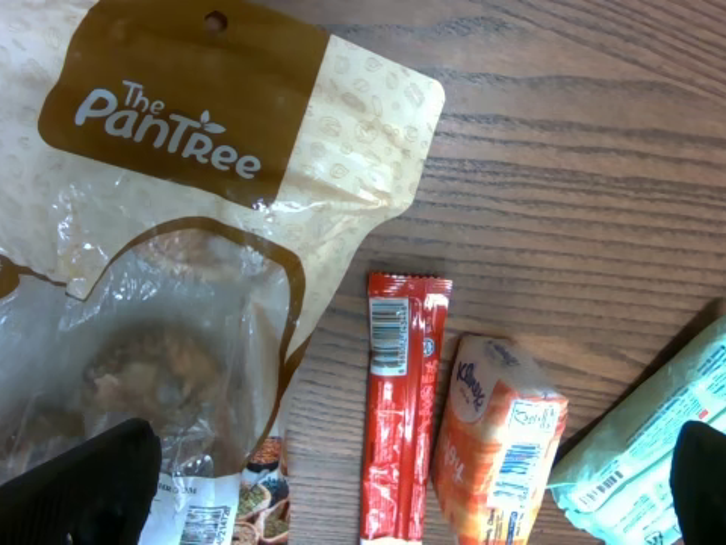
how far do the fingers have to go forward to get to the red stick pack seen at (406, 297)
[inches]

Approx. 4.0in.

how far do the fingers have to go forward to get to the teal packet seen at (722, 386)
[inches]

Approx. 4.3in.

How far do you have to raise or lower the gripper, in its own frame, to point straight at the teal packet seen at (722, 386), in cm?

It's 7.3cm down.

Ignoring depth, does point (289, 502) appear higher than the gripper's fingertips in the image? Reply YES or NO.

NO.

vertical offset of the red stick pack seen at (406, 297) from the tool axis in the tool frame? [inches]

It's 0.9in down in the gripper's frame.

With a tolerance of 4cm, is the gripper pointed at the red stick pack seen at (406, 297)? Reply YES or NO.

YES

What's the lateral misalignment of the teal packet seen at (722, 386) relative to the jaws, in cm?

14.4cm to the right, approximately.

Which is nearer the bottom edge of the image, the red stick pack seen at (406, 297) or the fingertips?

The fingertips are closer to the bottom edge than the red stick pack seen at (406, 297).

